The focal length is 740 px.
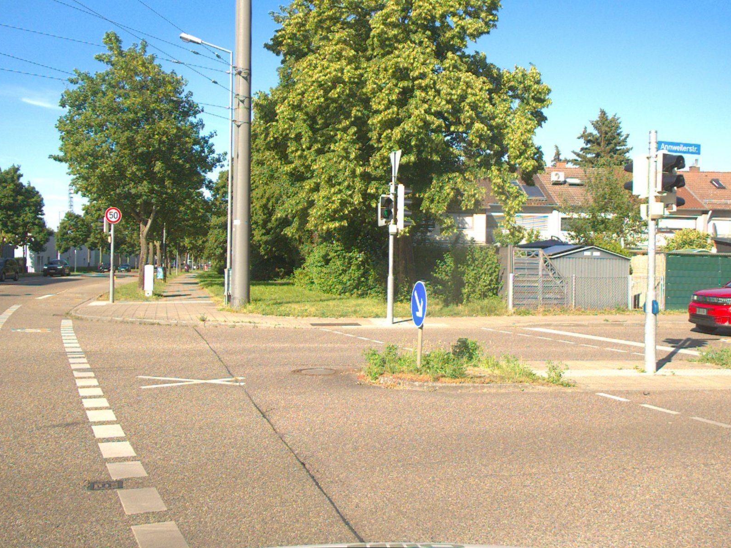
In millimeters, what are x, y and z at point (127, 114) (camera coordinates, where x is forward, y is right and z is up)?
(36068, -11623, 7454)

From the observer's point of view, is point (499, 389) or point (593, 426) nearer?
point (593, 426)

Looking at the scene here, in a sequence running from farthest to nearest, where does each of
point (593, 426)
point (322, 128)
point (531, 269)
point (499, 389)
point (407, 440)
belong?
point (322, 128)
point (531, 269)
point (499, 389)
point (593, 426)
point (407, 440)

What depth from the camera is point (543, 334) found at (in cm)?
1640

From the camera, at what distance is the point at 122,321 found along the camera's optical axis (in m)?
19.4

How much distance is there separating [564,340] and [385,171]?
9028 mm

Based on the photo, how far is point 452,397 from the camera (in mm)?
8797

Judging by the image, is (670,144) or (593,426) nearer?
(593,426)

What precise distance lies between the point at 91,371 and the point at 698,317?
14020 mm

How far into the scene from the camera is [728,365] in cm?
1185

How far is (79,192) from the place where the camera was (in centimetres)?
4084

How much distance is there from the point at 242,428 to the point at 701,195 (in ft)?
160

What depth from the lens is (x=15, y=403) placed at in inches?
306

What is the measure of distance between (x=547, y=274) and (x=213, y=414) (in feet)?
52.1

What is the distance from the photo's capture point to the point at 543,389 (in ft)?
30.5

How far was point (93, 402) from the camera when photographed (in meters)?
7.93

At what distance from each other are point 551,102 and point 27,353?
17.1 m

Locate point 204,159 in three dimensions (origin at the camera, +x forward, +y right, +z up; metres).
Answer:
(37.87, -8.26, 5.61)

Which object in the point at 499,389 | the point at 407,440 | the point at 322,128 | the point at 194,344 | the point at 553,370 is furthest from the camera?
the point at 322,128

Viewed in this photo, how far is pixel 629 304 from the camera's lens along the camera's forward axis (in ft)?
74.0

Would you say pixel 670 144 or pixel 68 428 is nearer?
pixel 68 428

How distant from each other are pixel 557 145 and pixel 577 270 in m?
44.9

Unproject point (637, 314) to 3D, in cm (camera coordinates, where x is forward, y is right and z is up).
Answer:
(2106, 776, -110)
